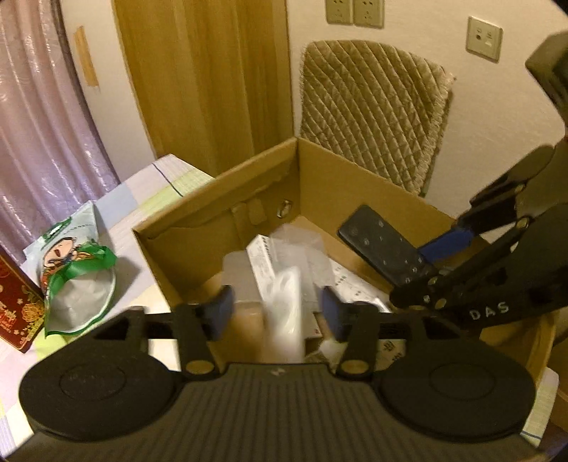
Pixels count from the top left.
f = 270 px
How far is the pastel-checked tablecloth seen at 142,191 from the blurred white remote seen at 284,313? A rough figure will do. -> Between the pastel-checked tablecloth seen at 142,191 and the blurred white remote seen at 284,313, the distance is 37 centimeters.
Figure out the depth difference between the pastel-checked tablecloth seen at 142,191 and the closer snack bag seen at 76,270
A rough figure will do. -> The distance from the camera to the pastel-checked tablecloth seen at 142,191 exceeds that to the snack bag seen at 76,270 by 20 centimeters.
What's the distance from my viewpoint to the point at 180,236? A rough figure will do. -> The point at 180,236 sits 25 centimeters from the camera.
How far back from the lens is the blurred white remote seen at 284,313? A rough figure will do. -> As far as I can tell, the blurred white remote seen at 284,313 is 23 centimeters from the camera.
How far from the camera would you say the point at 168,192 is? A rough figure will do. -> The point at 168,192 sits 44 centimeters from the camera.
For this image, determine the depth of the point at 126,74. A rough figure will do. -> The z-distance from the camera to the point at 126,74 is 40 centimeters.
